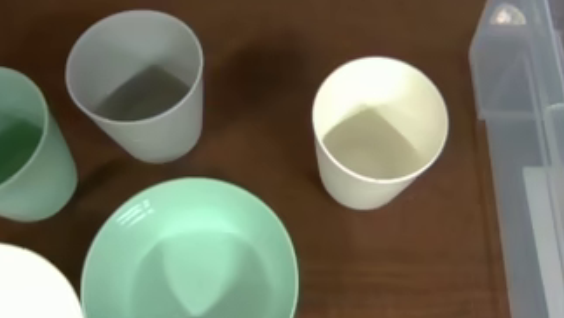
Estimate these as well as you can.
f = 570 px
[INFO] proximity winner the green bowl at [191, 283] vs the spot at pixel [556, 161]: The spot at pixel [556, 161]
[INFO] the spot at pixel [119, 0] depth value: 0.452 metres
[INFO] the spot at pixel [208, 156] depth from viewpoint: 0.398 metres
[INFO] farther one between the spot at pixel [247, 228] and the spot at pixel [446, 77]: The spot at pixel [446, 77]
